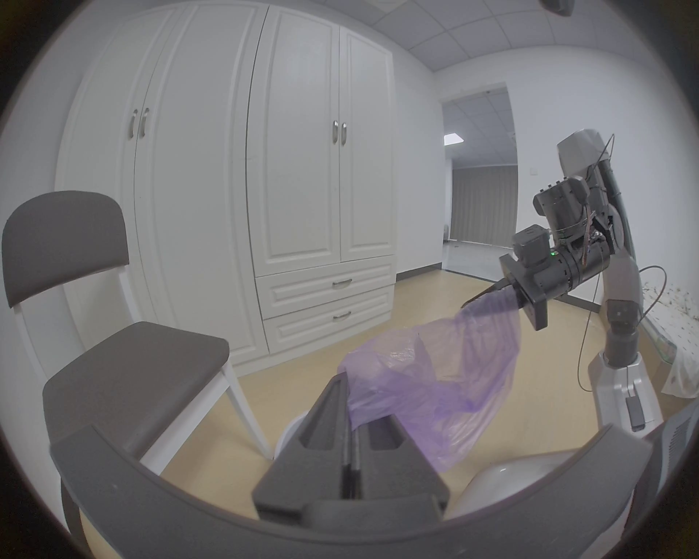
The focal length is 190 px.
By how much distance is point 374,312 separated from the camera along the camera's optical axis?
1132mm

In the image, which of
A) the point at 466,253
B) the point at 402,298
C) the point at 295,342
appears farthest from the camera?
the point at 466,253

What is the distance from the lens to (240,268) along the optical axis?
642mm

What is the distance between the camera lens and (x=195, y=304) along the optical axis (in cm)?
56.7

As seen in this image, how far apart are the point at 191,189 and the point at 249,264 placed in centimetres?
34.0

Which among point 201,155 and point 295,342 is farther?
point 295,342

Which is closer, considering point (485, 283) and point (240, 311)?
point (240, 311)

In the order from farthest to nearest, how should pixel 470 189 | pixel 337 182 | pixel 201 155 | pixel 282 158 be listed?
pixel 470 189 → pixel 337 182 → pixel 282 158 → pixel 201 155

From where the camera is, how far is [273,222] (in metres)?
0.68

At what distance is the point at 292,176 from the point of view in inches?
26.21

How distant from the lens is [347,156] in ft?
2.54

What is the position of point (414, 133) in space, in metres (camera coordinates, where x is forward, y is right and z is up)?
(1.708, 0.731, 1.642)

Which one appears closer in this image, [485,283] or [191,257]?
[191,257]

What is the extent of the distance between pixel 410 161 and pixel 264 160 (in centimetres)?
173.6

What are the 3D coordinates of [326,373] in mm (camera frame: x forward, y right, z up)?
(797, -104, -420)

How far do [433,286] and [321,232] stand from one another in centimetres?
148.9

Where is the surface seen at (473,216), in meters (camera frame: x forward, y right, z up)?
(5.558, 4.269, 2.197)

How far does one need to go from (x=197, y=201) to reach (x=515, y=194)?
764.4 centimetres

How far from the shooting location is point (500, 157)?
160.81 inches

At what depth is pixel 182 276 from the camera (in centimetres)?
52.1

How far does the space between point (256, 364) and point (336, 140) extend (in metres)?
1.08

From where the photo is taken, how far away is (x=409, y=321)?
48.13 inches

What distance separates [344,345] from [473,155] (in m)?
6.70
